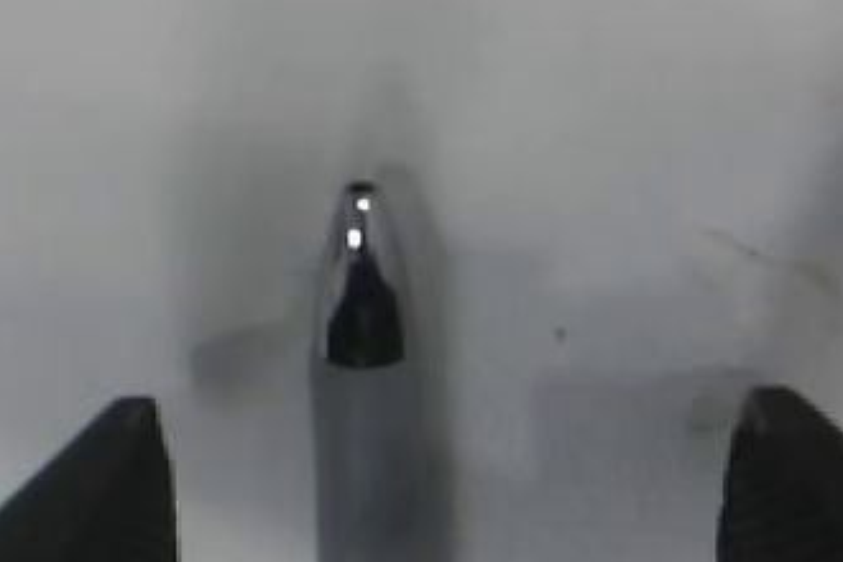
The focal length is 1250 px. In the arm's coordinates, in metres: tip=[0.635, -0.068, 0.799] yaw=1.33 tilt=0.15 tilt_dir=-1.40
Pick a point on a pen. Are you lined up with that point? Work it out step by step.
Pen: pixel (376, 481)
Going straight down, the gripper lands at: (447, 388)
Gap right in the picture ≈ -0.006 m
Gap up in the picture ≈ -0.008 m
Picture right, in the arm's axes = (cos(yaw), sin(yaw)) = (cos(1.33), sin(1.33)) = (0.238, 0.971)
Picture up, in the arm's axes = (-sin(yaw), cos(yaw)) = (-0.971, 0.238)
Move = gap right · picture right + gap up · picture up = -0.006 · (0.238, 0.971) + (-0.008) · (-0.971, 0.238) = (0.006, -0.008) m
Target = tip + move = (0.635, -0.068) + (0.006, -0.008) = (0.641, -0.076) m
Distance to move = √(0.006² + (-0.008)²) = 0.010 m
Lined up (within 0.02 m)? 0.010 < 0.02, so yes
